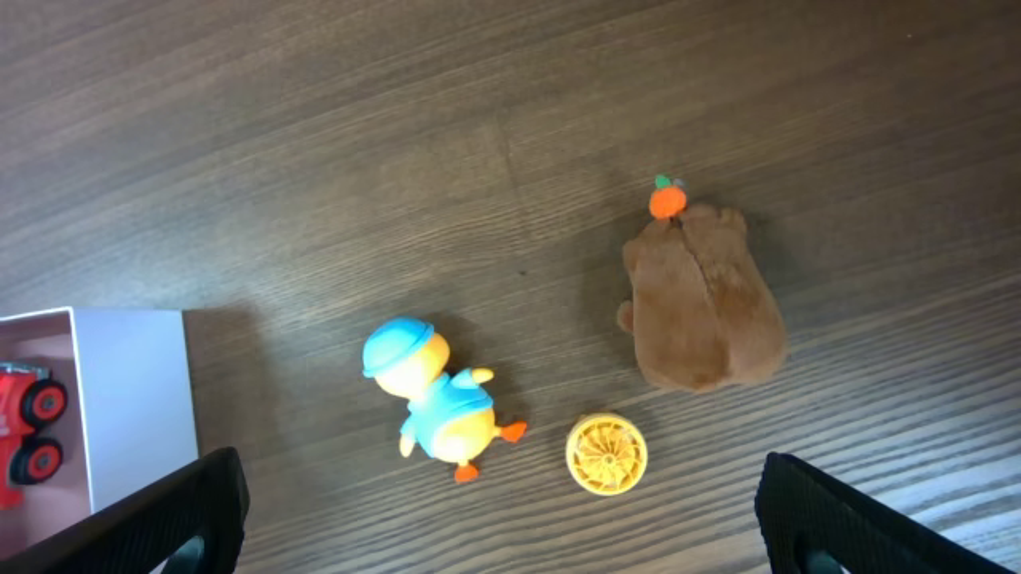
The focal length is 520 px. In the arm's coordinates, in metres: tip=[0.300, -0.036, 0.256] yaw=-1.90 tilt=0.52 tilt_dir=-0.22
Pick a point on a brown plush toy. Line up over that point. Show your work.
Brown plush toy: at (699, 313)
Where the gripper would land: (532, 368)
Gap right in the image ≈ 0.090 m
Gap up in the image ≈ 0.036 m
Image right, in the arm's axes = (cos(yaw), sin(yaw)) = (cos(-1.90), sin(-1.90)) = (-0.323, -0.946)
Image up, in the arm's axes = (-sin(yaw), cos(yaw)) = (0.946, -0.323)
Move = gap right * image right + gap up * image up = 0.090 * (-0.323, -0.946) + 0.036 * (0.946, -0.323) = (0.005, -0.097) m
Goal = tip + move = (0.300, -0.036) + (0.005, -0.097) = (0.305, -0.133) m
Distance to move = sqrt(0.005^2 + (-0.097)^2) = 0.097 m
Lined up already (within 0.02 m)? 0.097 >= 0.02, so no
